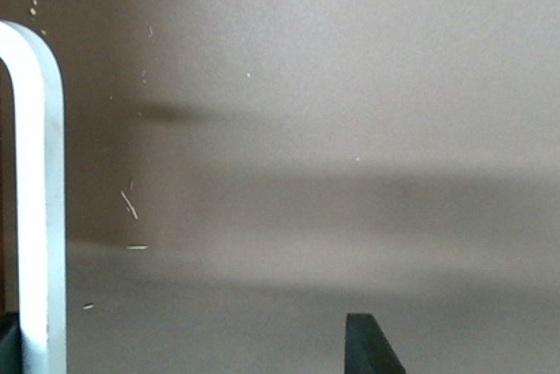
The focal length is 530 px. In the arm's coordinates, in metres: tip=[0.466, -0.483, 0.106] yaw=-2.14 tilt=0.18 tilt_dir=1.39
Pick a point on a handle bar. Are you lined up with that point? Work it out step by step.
Handle bar: at (38, 228)
Spot straight below the gripper: (241, 209)
Error right in the picture ≈ -0.030 m
Error up in the picture ≈ 0.043 m (measured parallel to the ground, though from here the point appears below the landing spot)
Picture right, in the arm's axes = (cos(yaw), sin(yaw)) = (cos(-2.14), sin(-2.14)) = (-0.539, -0.842)
Picture up, in the arm's axes = (-sin(yaw), cos(yaw)) = (0.842, -0.539)
Move = error right × picture right + error up × picture up = -0.030 × (-0.539, -0.842) + 0.043 × (0.842, -0.539) = (0.052, 0.002) m
Target = tip + move = (0.466, -0.483) + (0.052, 0.002) = (0.518, -0.481) m
Distance to move = √(0.052² + 0.002²) = 0.052 m
Lined up (within 0.02 m)? 0.052 ≥ 0.02, so no
